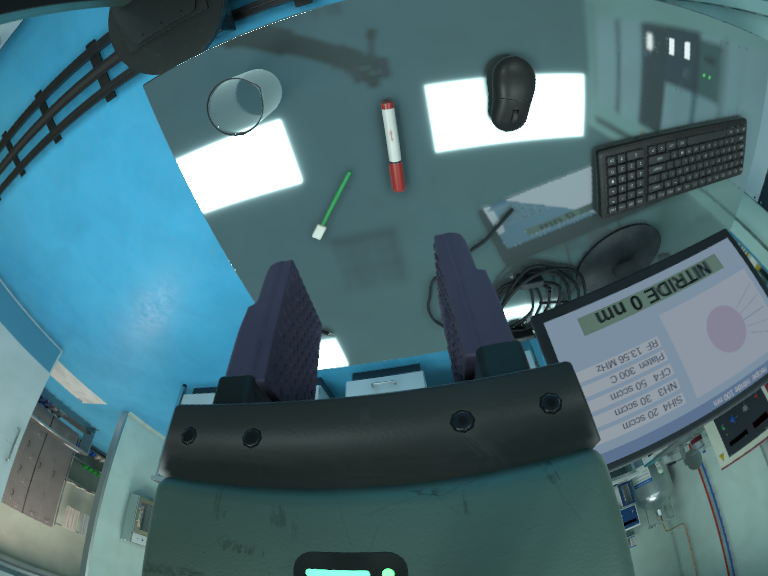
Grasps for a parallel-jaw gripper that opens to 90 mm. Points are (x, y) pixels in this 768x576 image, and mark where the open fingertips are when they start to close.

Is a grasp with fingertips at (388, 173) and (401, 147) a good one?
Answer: No

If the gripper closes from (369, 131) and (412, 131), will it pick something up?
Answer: Yes

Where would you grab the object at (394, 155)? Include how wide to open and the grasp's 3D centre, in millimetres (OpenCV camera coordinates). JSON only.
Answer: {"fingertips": [[379, 147], [407, 144]], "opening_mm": 39, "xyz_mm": [14, -200, 450]}

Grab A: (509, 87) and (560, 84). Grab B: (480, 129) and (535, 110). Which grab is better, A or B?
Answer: B

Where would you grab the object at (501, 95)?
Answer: [[480, 92], [537, 90]]

